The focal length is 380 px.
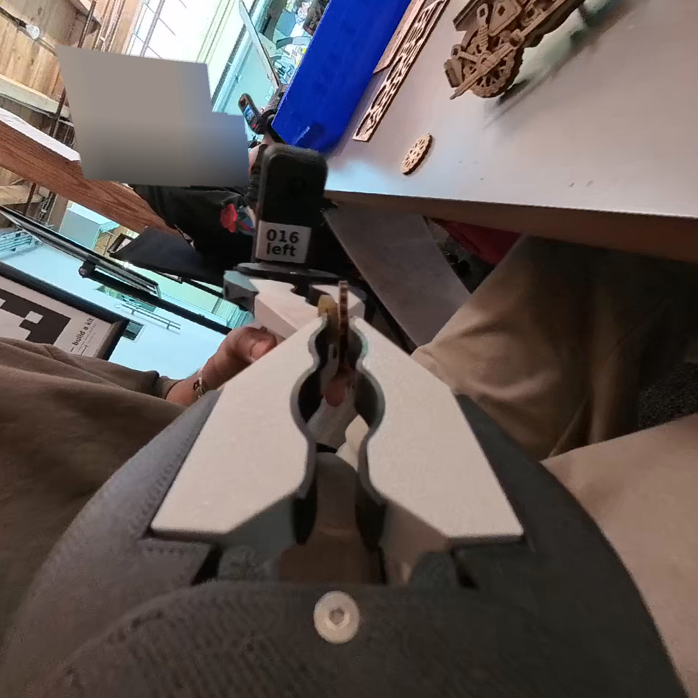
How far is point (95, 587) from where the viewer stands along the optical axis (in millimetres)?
55

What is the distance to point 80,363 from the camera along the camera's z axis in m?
0.371

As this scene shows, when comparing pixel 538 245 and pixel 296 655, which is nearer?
pixel 296 655

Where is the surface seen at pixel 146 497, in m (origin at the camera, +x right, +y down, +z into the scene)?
(-0.037, 0.027, 0.068)

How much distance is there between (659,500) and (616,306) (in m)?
0.175

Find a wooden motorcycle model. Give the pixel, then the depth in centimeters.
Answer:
[526,9], 19.7 centimeters

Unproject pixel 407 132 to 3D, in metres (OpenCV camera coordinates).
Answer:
(0.053, -0.200, 0.358)

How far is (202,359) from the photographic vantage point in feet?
16.025

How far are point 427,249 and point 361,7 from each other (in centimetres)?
58.5

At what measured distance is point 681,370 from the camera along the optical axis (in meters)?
0.764

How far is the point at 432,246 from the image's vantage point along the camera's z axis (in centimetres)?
108.8

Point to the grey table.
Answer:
(624,152)

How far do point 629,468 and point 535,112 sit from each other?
197 mm

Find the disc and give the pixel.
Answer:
(344, 315)

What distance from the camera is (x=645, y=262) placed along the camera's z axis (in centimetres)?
31.8

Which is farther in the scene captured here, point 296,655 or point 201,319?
point 201,319

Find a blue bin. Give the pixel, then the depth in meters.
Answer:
[353,34], 0.591 meters

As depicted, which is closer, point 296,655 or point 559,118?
point 296,655

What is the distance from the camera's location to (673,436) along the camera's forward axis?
0.205 metres

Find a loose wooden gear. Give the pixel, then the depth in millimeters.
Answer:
(416, 153), 308 millimeters

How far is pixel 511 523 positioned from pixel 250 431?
2.10 inches

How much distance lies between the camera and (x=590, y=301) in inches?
12.67
